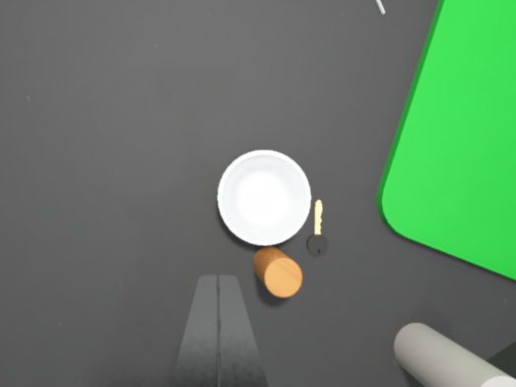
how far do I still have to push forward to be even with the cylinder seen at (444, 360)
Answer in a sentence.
Along where the gripper points, the separation between its tips and the cylinder seen at (444, 360) is 9 centimeters.

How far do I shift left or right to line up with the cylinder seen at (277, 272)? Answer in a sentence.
The left/right displacement of the cylinder seen at (277, 272) relative to the tool tip is 5 centimeters to the right.

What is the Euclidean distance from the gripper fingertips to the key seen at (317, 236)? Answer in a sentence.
From the fingertips, the distance to the key seen at (317, 236) comes to 23 centimeters.

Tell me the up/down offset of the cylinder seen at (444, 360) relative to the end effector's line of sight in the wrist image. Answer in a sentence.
To bring the jaws onto the cylinder seen at (444, 360) vertically in the wrist view, the gripper should travel 18 centimeters down.

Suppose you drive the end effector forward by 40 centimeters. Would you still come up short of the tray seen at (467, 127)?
nope

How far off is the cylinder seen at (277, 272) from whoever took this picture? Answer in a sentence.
The cylinder seen at (277, 272) lies at roughly 27 centimeters from the camera.

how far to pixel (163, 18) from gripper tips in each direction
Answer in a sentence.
In gripper coordinates, the offset from the fingertips to pixel (163, 18) is 5 centimeters to the left, 6 centimeters up and 27 centimeters forward.

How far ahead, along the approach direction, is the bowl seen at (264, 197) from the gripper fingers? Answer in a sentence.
The fingertips would draw level with the bowl seen at (264, 197) after a forward move of 19 centimeters.

